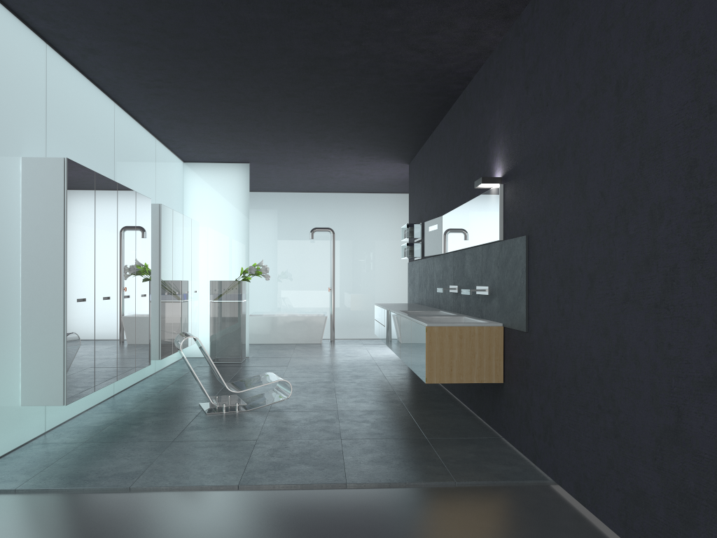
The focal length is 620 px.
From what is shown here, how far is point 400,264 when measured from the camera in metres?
16.1

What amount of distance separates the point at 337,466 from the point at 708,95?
361 centimetres

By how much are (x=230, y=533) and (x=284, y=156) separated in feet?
28.5

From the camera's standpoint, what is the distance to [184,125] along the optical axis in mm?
9225

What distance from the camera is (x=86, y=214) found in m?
6.00

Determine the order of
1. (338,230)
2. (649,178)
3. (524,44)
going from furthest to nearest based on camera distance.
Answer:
(338,230) > (524,44) > (649,178)

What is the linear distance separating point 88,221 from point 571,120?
450 centimetres

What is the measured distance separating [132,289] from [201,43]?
9.98 ft

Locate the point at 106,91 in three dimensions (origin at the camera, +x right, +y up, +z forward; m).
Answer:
(-3.07, 2.33, 7.58)

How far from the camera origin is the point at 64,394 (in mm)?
5550

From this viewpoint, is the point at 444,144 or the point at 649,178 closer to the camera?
the point at 649,178

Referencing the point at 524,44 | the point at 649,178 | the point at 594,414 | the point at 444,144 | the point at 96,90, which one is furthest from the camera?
the point at 444,144

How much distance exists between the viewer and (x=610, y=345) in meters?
3.69

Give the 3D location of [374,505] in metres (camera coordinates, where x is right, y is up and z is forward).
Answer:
(0.10, -1.48, 4.14)

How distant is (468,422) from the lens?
6495 mm

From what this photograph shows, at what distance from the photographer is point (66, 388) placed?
554 cm

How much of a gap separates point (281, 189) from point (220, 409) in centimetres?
928

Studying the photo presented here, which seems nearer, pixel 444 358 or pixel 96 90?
pixel 444 358

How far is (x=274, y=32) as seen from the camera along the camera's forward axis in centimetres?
577

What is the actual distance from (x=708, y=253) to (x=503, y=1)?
3254mm

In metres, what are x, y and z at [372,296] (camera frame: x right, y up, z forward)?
(0.37, -0.37, 16.05)

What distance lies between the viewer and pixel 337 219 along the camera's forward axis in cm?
1599

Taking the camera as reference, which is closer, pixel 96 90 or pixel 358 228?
pixel 96 90
